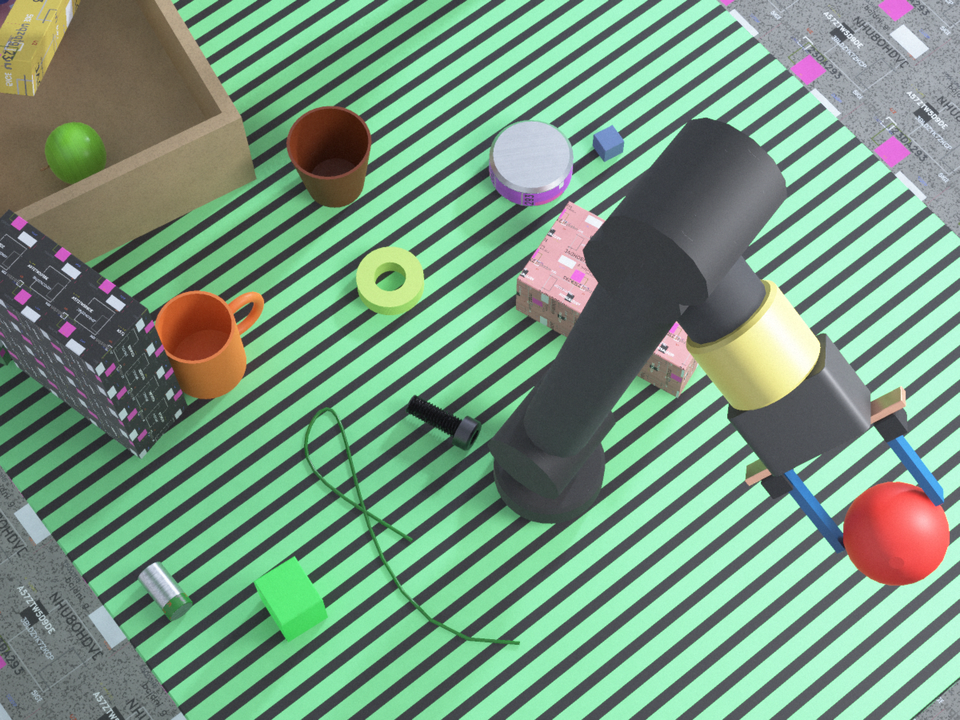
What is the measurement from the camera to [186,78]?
6.038 feet

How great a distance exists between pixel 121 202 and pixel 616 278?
2.315ft

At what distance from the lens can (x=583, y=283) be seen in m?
1.706

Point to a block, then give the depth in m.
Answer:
(608, 143), 1.821 m

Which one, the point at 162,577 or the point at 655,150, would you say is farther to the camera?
the point at 655,150

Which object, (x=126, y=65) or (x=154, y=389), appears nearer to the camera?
(x=154, y=389)

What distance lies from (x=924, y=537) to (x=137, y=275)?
0.873m

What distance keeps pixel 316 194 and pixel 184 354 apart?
20.8 cm

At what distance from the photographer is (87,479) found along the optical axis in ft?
5.588

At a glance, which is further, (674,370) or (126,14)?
(126,14)

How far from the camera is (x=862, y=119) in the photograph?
9.446 ft

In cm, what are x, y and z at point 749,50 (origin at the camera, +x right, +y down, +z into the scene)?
(28.4, -32.7, 189.2)

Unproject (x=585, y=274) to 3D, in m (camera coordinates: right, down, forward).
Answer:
(0.100, -0.081, 1.710)

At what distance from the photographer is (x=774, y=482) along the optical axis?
1.269m

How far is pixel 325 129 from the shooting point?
1.798 meters

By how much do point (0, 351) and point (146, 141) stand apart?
27.7 cm

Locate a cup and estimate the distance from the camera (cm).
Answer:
(330, 154), 183.2 cm

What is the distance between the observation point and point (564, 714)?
1610 mm

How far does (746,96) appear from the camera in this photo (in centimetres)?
186.9
